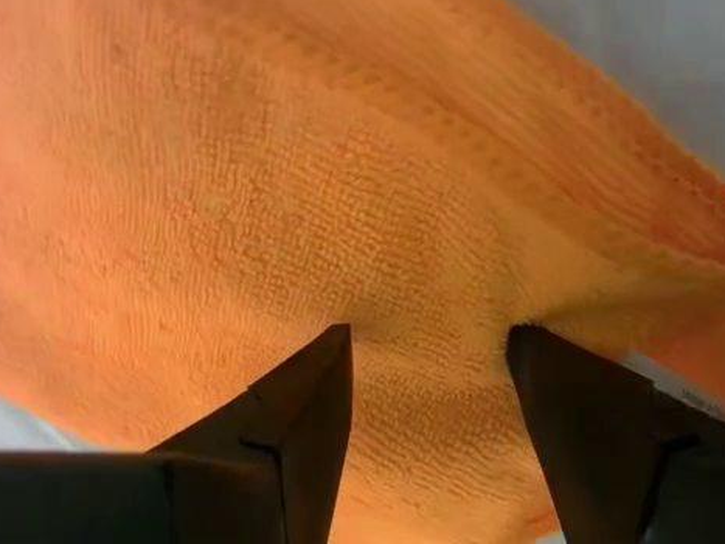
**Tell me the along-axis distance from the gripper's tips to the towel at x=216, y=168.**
1.1 cm.

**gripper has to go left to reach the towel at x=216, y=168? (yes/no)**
Yes.

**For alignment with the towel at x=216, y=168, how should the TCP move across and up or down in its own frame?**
Left by 4.7 cm / up by 3.9 cm.

